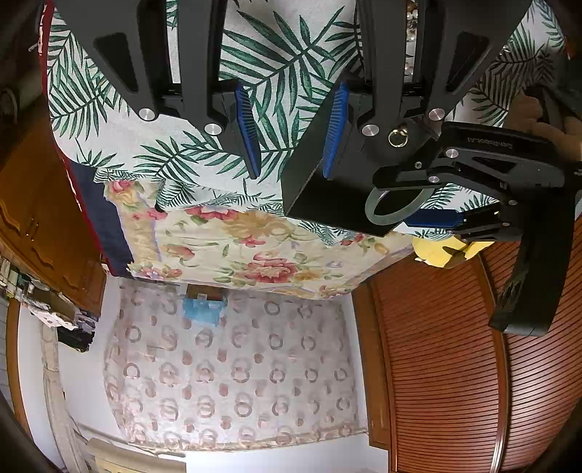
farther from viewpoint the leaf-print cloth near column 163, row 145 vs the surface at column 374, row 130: the leaf-print cloth near column 163, row 145
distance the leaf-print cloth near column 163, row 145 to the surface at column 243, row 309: 194.2 cm
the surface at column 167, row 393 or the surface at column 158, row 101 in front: the surface at column 158, row 101
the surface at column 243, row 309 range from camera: 191.2 cm
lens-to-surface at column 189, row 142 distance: 18.3 cm
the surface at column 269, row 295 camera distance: 206.5 cm
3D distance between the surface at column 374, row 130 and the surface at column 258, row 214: 66.3 cm
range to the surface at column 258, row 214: 72.3 cm
